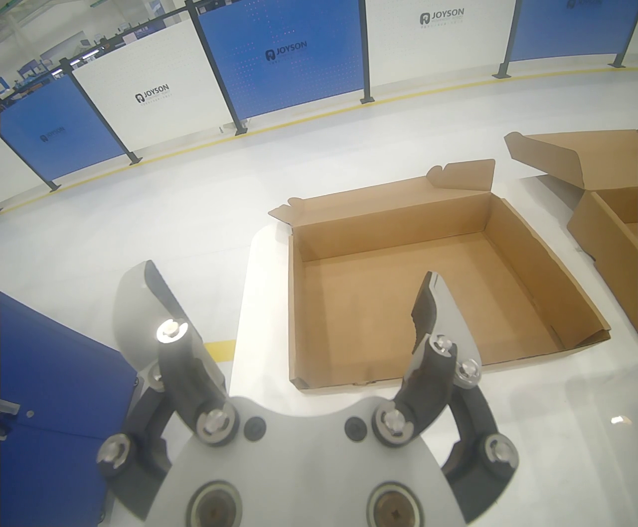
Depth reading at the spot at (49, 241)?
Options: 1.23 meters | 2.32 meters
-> 2.32 meters
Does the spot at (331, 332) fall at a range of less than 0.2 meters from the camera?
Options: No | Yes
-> No
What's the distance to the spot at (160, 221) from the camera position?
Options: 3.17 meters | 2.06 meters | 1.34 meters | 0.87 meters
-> 2.06 meters
